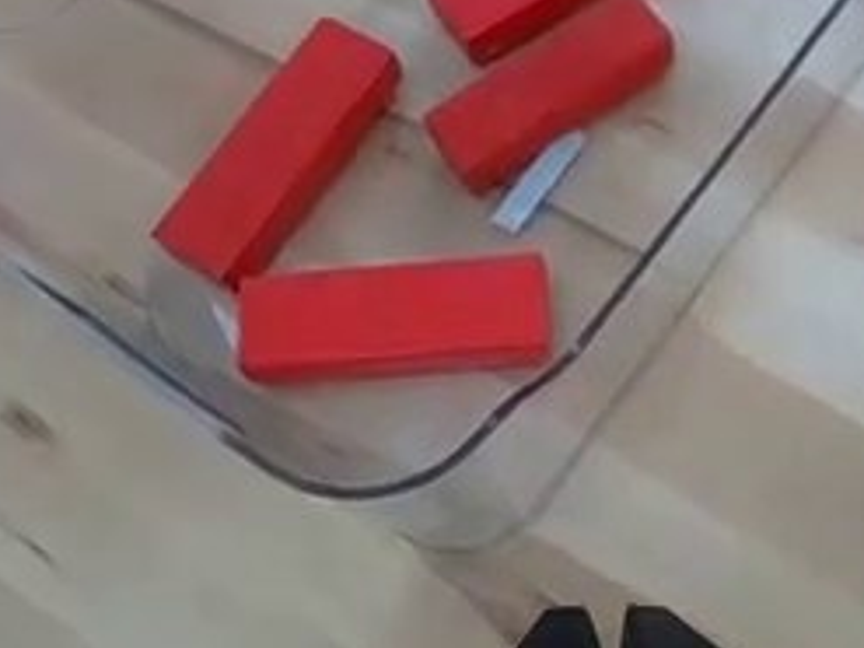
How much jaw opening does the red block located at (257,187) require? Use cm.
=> roughly 3.4 centimetres
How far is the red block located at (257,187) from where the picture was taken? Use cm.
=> roughly 34.4 centimetres
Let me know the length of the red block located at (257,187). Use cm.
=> roughly 8.9 centimetres
